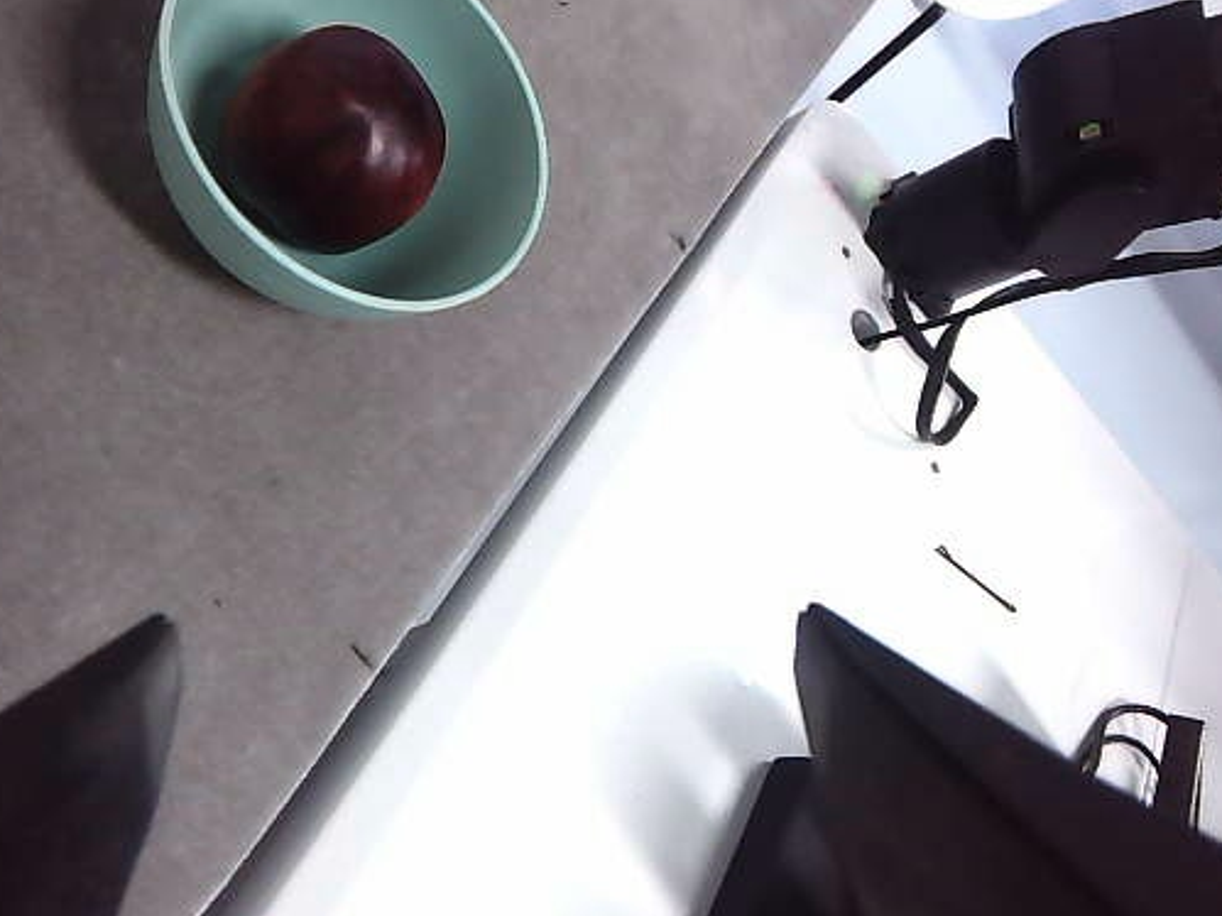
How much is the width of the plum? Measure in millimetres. 58 millimetres
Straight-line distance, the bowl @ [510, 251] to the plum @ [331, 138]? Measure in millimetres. 60 millimetres
